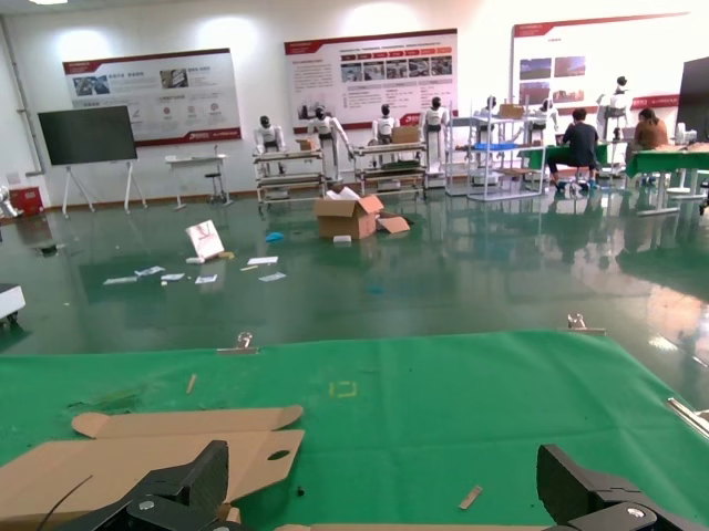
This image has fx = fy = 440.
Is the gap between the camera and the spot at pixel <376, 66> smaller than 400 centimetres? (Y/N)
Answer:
N
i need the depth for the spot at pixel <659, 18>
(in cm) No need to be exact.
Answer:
approx. 594 centimetres
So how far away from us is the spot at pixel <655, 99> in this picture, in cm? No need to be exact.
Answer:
approx. 626 centimetres
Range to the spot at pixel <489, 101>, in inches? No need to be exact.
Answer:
approx. 234 inches
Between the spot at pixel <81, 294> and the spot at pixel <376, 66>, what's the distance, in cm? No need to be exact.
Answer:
approx. 495 centimetres
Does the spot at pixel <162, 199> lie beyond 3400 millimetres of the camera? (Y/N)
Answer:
Y
